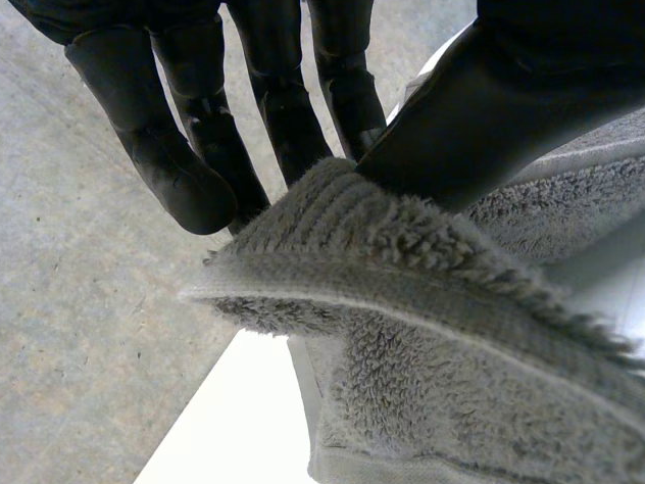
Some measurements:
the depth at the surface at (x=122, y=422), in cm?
54.6 cm
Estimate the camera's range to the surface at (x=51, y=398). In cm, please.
51.3 cm
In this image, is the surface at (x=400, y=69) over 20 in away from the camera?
yes
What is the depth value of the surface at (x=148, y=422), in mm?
560 mm
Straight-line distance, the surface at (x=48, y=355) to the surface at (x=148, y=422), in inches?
6.3 in
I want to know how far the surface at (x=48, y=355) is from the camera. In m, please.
0.518 m
